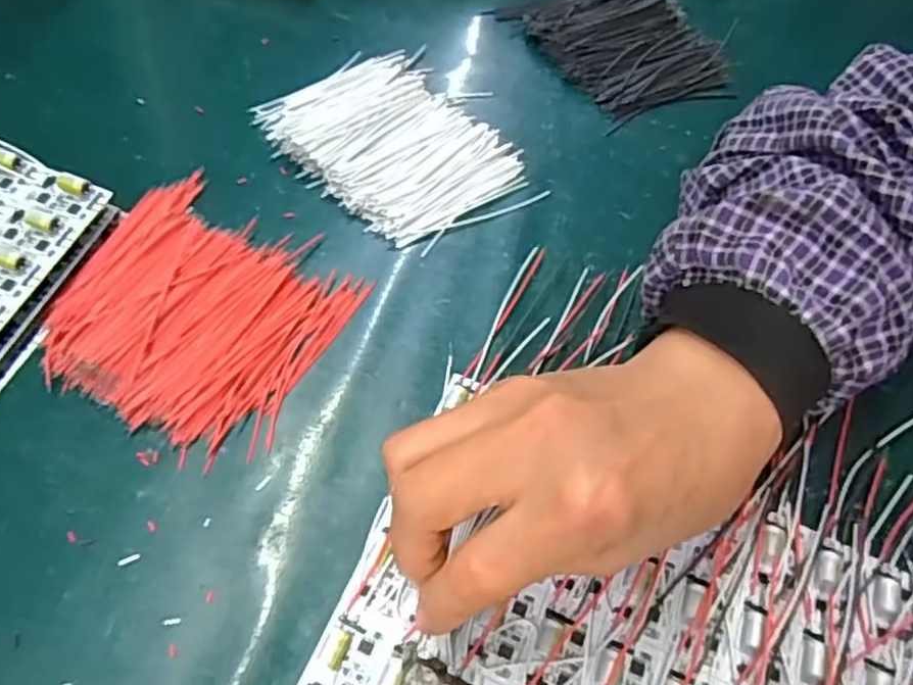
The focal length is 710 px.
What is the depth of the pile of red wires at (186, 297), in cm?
31.1
